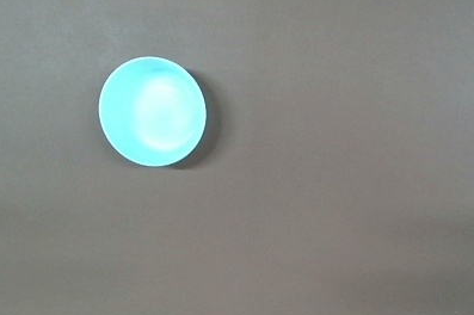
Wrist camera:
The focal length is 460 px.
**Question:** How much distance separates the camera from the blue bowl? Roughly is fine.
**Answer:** 0.55 meters

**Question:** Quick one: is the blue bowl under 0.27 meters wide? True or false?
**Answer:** True

